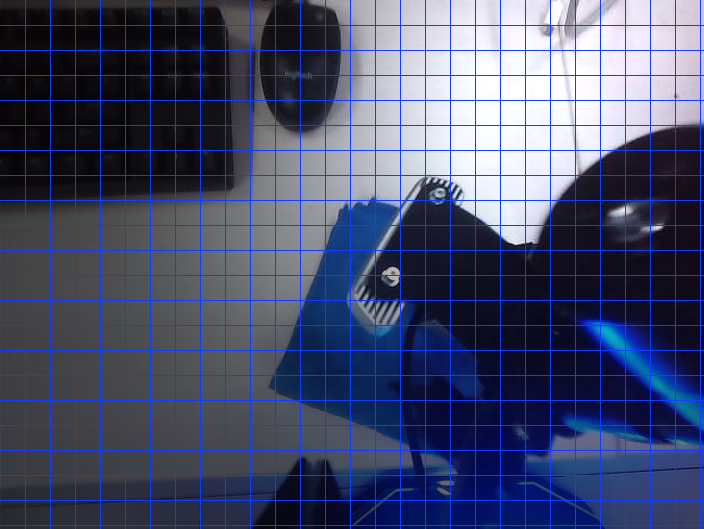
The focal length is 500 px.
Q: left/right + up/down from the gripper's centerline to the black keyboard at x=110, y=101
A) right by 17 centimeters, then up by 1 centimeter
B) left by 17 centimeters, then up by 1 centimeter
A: B
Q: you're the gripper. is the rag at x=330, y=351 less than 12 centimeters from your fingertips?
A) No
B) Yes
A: A
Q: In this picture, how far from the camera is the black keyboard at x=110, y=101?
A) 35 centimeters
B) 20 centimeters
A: A
